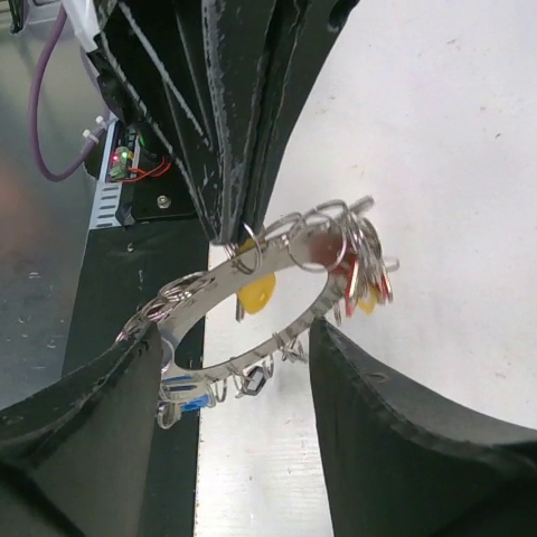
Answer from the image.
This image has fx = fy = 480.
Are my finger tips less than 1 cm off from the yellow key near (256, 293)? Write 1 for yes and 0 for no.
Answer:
0
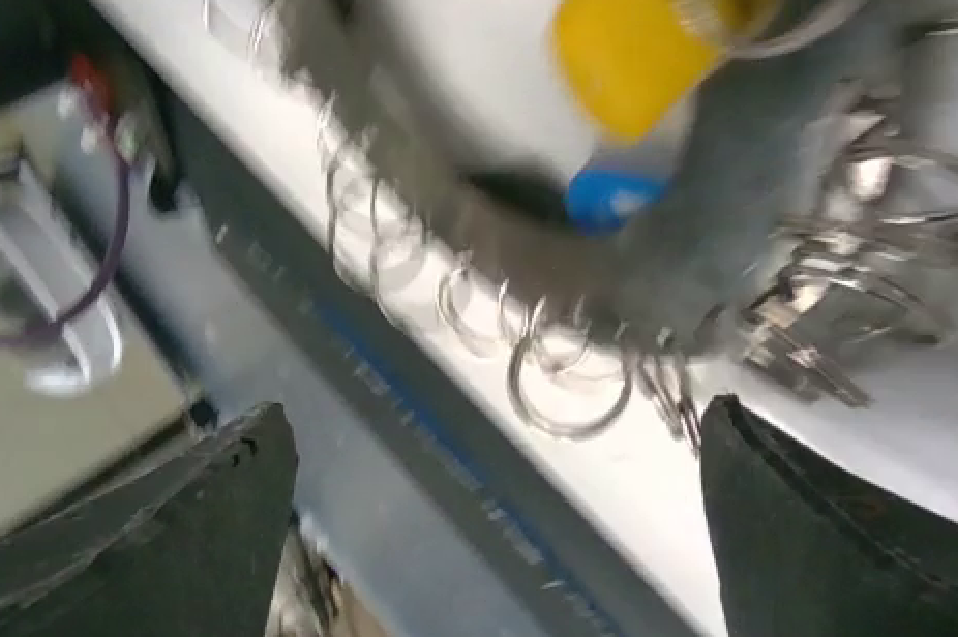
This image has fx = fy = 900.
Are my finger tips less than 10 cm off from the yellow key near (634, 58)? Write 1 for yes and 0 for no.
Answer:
1
